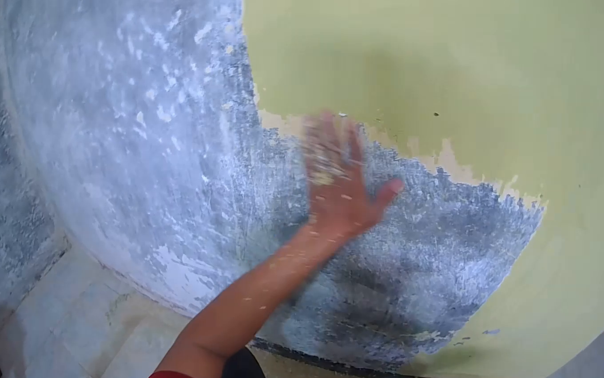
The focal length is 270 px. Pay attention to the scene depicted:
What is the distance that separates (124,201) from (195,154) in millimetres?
349

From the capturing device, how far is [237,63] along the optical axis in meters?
0.321

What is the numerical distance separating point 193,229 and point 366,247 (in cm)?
36.4

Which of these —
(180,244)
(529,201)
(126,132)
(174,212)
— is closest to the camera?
(529,201)

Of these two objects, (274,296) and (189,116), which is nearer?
(274,296)

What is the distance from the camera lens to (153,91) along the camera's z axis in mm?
385

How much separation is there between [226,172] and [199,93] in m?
0.135

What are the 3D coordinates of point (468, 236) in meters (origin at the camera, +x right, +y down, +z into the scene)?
(0.245, 0.068, 0.344)

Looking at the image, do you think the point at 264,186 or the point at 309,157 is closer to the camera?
the point at 309,157

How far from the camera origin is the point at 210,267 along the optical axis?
61.9 centimetres

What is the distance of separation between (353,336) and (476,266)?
14.09 inches

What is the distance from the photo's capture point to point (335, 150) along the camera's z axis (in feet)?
1.118

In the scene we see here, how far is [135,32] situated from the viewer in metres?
0.330

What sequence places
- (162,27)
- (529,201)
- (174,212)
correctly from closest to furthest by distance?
1. (529,201)
2. (162,27)
3. (174,212)

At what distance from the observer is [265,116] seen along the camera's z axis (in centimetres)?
35.2

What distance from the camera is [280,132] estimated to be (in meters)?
0.360

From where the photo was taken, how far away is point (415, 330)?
1.662 ft

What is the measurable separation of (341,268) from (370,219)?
16.1 centimetres

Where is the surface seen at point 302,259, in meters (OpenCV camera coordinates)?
(0.000, 0.090, 0.342)

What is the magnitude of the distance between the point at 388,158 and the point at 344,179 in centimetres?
6.2

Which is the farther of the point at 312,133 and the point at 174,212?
the point at 174,212

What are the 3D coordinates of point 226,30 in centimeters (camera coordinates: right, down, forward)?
(-9.6, -20.5, 29.9)

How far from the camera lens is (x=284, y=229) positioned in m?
0.456
